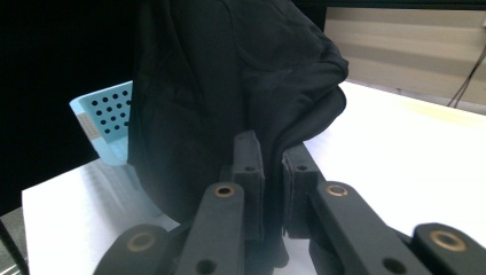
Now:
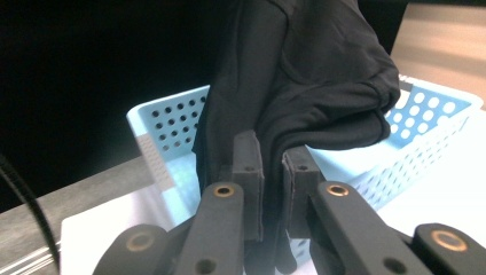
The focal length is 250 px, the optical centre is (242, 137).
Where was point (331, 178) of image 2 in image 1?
hidden
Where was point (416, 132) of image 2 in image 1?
hidden
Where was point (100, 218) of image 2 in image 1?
[54, 186]
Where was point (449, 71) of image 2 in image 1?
[370, 61]
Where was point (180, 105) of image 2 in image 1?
[115, 96]
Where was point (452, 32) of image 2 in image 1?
[366, 29]
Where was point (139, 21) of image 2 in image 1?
[81, 34]
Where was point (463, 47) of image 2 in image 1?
[376, 41]
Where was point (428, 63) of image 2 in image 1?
[353, 56]
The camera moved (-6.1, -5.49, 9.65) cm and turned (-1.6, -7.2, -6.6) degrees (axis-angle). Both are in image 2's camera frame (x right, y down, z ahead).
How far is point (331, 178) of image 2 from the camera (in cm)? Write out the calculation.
Match in image 1: hidden, so can't triangulate
Depth ≈ 27.5 cm
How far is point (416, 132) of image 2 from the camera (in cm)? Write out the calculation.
Match in image 1: hidden, so can't triangulate
Depth ≈ 28.2 cm
